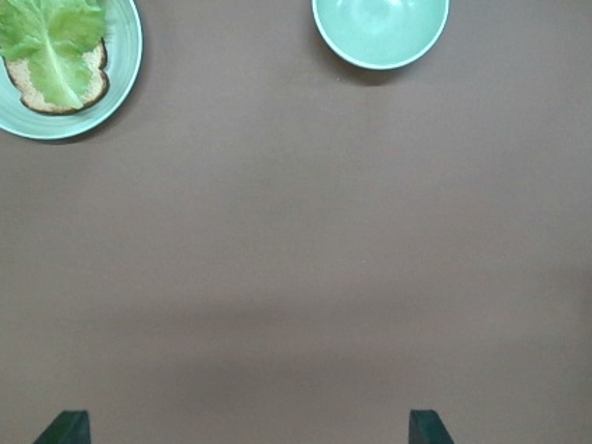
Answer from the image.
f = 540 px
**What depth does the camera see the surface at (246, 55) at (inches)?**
22.7 in

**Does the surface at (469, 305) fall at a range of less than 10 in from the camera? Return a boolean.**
false

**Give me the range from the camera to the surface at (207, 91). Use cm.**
57.7 cm

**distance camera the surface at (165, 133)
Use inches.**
22.8 in

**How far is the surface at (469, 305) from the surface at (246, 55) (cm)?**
36.7 cm

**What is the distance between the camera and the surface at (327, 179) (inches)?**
23.2 in

